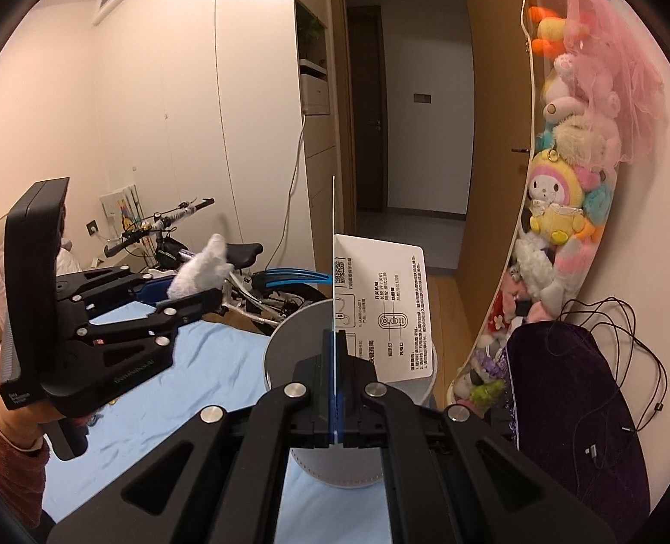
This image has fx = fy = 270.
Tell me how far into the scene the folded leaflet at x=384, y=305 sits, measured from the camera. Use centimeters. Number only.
15.2
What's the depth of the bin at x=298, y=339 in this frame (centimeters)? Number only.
39.5
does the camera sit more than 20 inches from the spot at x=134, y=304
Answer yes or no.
Yes
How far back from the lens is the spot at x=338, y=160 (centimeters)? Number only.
153.7
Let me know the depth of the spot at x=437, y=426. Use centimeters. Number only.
6.9
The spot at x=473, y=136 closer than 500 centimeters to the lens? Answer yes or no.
Yes
